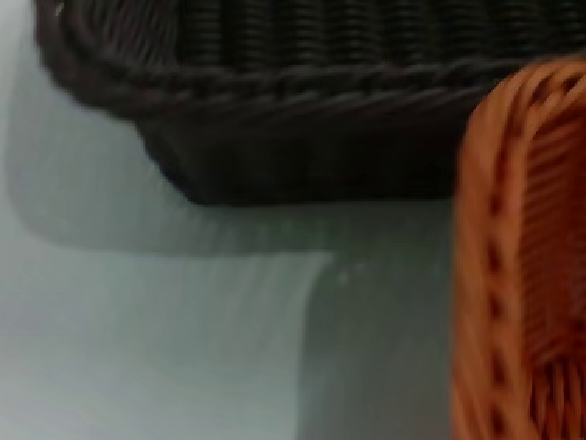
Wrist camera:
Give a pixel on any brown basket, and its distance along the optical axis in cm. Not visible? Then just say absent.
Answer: (406, 39), 46.1 cm
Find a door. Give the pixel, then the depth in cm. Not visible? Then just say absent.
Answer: absent
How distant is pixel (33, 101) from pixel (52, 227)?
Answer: Approx. 7.9 cm
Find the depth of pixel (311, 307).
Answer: Approx. 38.8 cm
